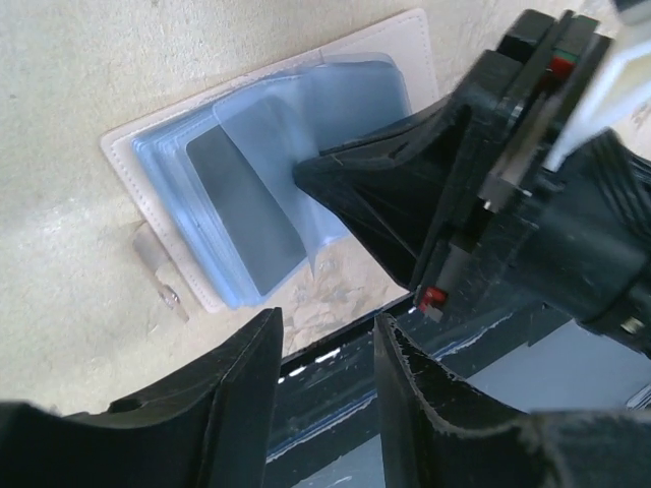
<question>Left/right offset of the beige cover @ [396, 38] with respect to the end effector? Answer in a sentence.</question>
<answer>In the left-right direction, the beige cover @ [396, 38] is displaced from the claw by 31 millimeters to the right.</answer>
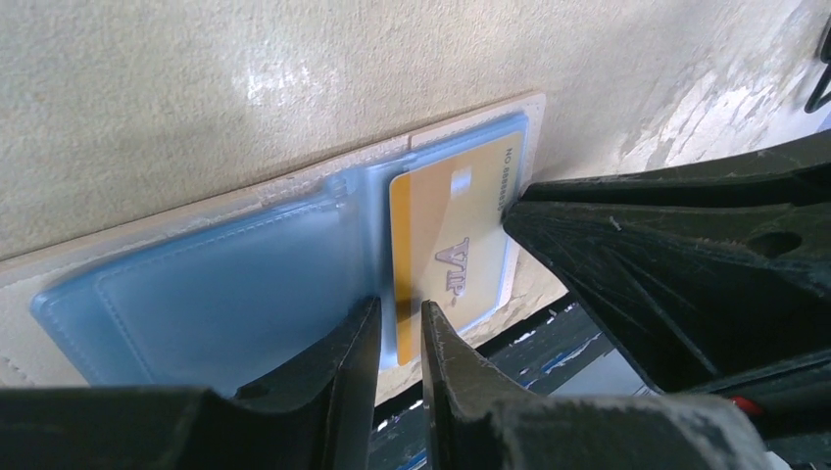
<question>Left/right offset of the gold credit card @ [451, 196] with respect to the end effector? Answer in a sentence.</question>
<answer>In the left-right direction, the gold credit card @ [451, 196] is displaced from the claw by 18 millimeters to the right.</answer>
